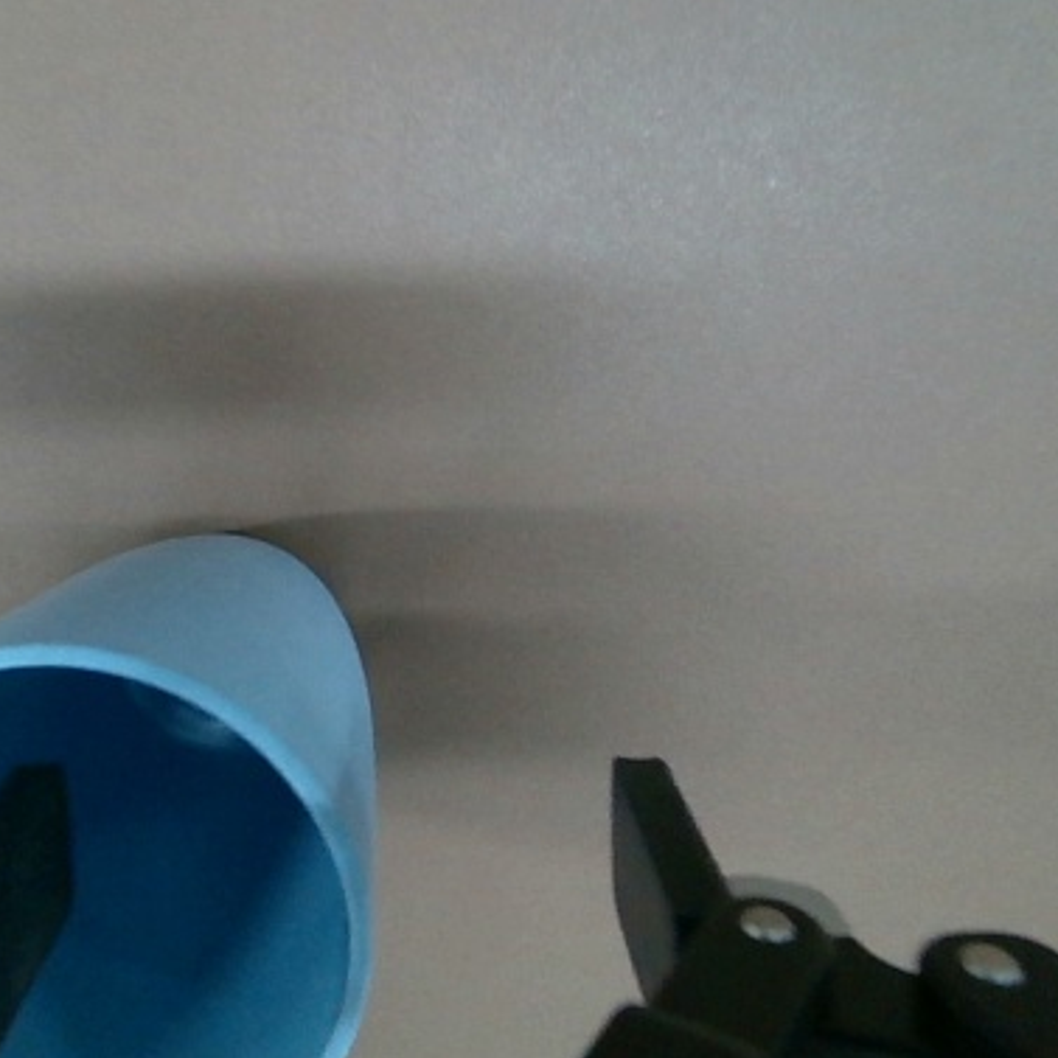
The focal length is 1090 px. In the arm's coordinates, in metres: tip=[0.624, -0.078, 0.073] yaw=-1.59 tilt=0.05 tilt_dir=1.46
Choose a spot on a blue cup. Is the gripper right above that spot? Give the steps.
Blue cup: at (189, 677)
Where the gripper would land: (339, 795)
Error right in the image ≈ -0.016 m
Error up in the image ≈ 0.027 m
Image right, in the arm's axes = (cos(yaw), sin(yaw)) = (cos(-1.59), sin(-1.59)) = (-0.019, -1.000)
Image up, in the arm's axes = (-sin(yaw), cos(yaw)) = (1.000, -0.019)
Move = error right · image right + error up · image up = -0.016 · (-0.019, -1.000) + 0.027 · (1.000, -0.019) = (0.027, 0.015) m
New position = tip + move = (0.624, -0.078) + (0.027, 0.015) = (0.651, -0.063) m
Distance to move = √(0.027² + 0.015²) = 0.031 m
Lined up (within 0.02 m)? 0.031 ≥ 0.02, so no
